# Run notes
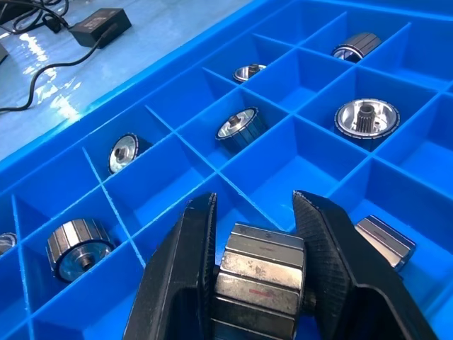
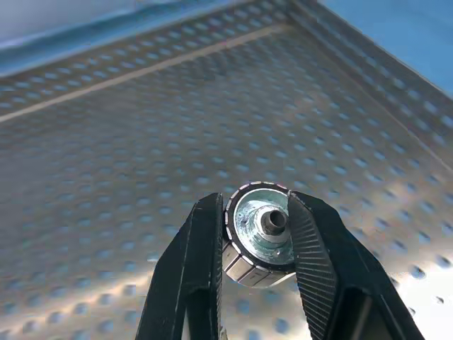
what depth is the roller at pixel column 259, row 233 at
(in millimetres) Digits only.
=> 95
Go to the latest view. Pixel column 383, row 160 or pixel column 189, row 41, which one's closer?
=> pixel column 383, row 160
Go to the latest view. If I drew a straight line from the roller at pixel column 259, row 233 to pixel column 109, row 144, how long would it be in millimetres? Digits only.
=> 205
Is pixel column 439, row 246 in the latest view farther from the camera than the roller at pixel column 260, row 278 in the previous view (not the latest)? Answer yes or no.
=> Yes
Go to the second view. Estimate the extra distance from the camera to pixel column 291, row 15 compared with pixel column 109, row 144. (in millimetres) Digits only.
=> 47
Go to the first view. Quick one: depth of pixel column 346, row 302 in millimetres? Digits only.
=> 59
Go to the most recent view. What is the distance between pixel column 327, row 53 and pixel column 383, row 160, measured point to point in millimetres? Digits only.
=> 130
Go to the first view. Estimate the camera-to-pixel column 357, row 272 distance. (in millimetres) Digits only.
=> 60
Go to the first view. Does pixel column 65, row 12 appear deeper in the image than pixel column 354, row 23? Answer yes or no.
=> Yes
